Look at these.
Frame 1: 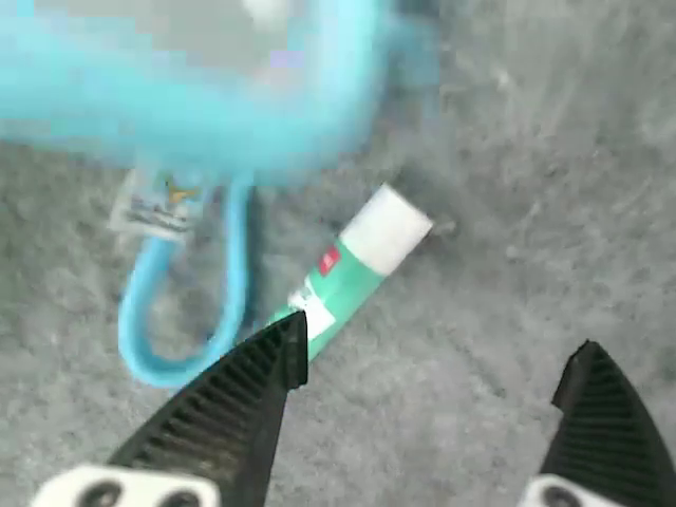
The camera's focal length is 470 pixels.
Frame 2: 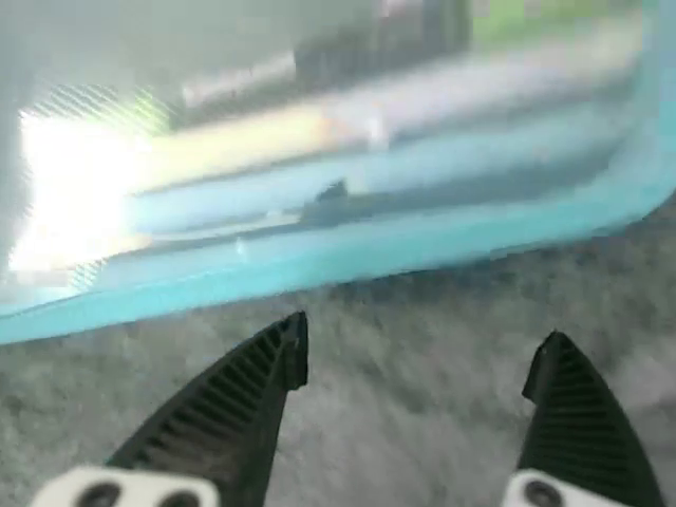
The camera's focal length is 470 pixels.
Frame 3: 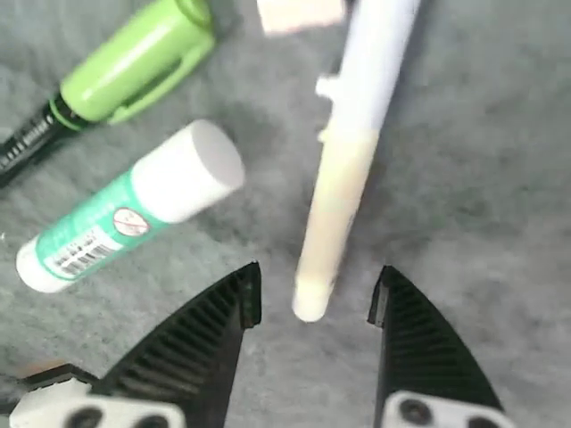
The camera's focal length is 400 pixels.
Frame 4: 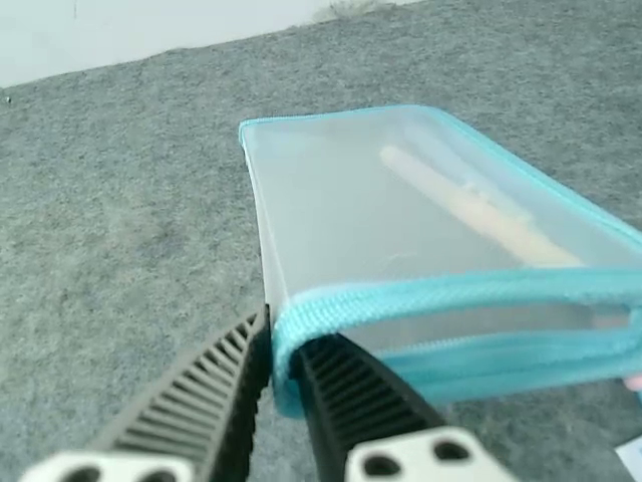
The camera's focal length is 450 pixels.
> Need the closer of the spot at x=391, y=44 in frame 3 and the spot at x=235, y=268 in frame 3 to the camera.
The spot at x=391, y=44 in frame 3 is closer to the camera.
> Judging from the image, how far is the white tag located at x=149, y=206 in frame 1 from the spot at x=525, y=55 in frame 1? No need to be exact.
It comes to 13 cm.
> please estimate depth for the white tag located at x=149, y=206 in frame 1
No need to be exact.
16 cm.
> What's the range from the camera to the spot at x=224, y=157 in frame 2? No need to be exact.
Around 13 cm.
